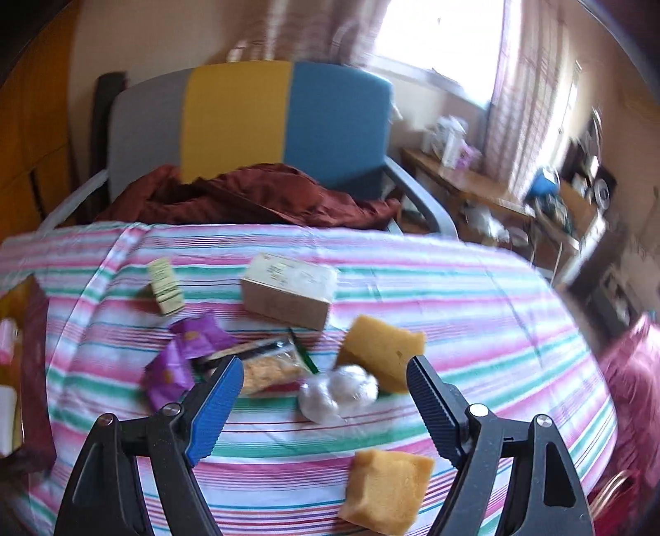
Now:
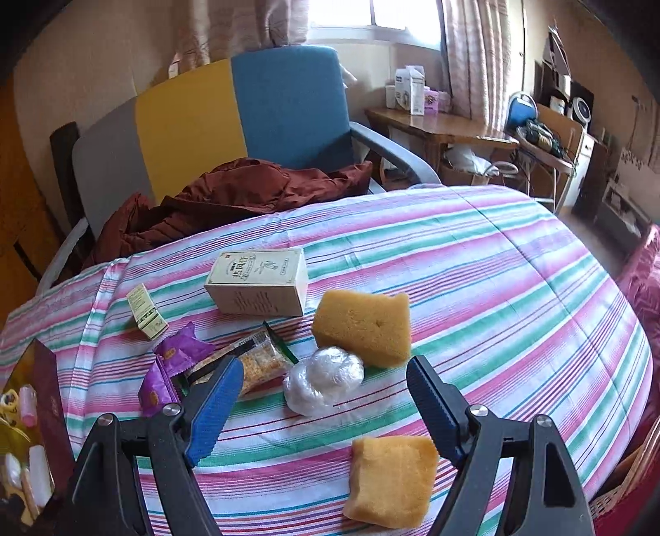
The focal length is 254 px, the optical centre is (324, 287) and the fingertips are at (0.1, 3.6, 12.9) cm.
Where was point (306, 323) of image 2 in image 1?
[326, 339]
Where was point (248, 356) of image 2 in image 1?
[271, 356]
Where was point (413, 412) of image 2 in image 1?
[409, 436]
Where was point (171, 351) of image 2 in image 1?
[194, 333]
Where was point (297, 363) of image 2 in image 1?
[317, 373]
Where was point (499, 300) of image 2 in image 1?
[492, 356]
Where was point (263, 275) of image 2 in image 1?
[300, 285]
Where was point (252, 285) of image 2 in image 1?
[289, 291]
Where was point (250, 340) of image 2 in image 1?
[274, 342]
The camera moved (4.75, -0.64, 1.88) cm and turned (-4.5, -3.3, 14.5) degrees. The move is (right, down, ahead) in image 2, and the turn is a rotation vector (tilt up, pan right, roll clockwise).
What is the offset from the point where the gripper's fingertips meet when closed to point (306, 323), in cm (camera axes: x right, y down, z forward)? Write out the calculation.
Same point in image 1: (326, 339)
Lens distortion: small
Corrected for the turn = (326, 339) rotated by (4.5, 3.3, -14.5) degrees = (351, 315)
Parallax in x = 351 - 306 = 45 px
Pixels from centre = 351 - 324 = 27 px
Depth = (focal length × move right - pixels from centre × move ahead) / parallax = (254 × 4.75 - 27 × 1.88) / 45 = (1206.5 - 50.76) / 45 = 1155.74 / 45 = 25.7 cm
Right of the camera = (x - centre x) × depth / focal length = (306 - 324) × 25.7 / 254 = -1.8 cm
Down from the camera = (y - centre y) × depth / focal length = (323 - 287) × 25.7 / 254 = 3.6 cm
From the fingertips = (right, down, depth) - fingertips = (-1.8, 3.6, 25.7) - (0.1, 3.6, 12.9) = (-1.9, 0.0, 12.8) cm
Between the fingers? no
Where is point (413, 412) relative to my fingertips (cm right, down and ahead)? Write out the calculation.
Same point in image 1: (409, 436)
Lens distortion: too large to triangulate
Depth ≈ 18.7 cm
Right of the camera ≈ 7.6 cm
Down from the camera ≈ 10.6 cm
From the fingertips = (right, down, depth) - fingertips = (7.6, 10.6, 18.7) - (0.1, 3.6, 12.9) = (7.5, 7.0, 5.8) cm
Between the fingers? no
